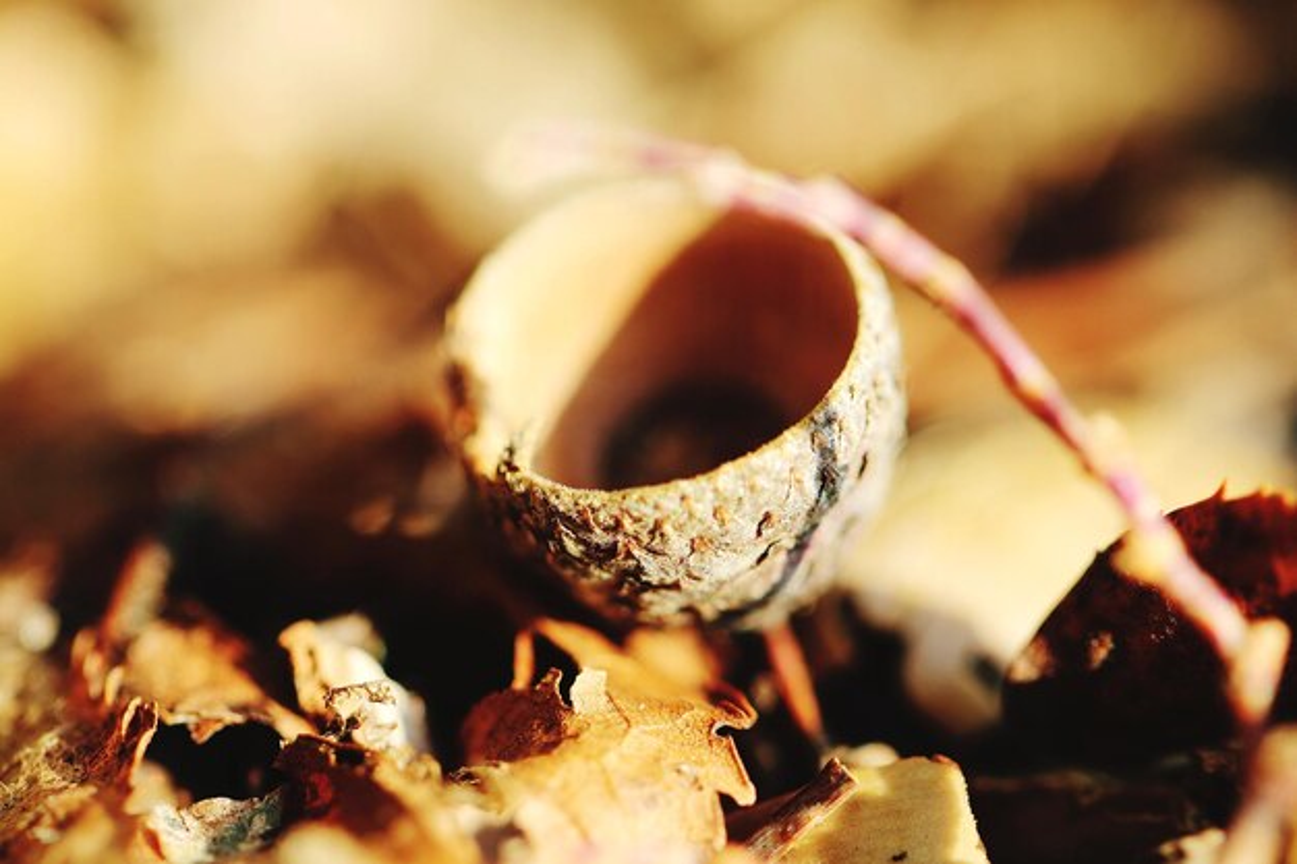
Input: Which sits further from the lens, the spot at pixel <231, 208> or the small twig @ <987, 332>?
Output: the spot at pixel <231, 208>
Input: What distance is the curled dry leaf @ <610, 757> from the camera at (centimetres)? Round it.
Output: 5 cm
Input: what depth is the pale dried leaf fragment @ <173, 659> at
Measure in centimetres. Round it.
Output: 5 cm
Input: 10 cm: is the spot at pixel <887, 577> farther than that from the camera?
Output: no
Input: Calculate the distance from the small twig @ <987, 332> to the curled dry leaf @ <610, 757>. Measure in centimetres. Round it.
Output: 2 cm
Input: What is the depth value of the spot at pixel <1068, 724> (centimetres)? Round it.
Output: 5 cm
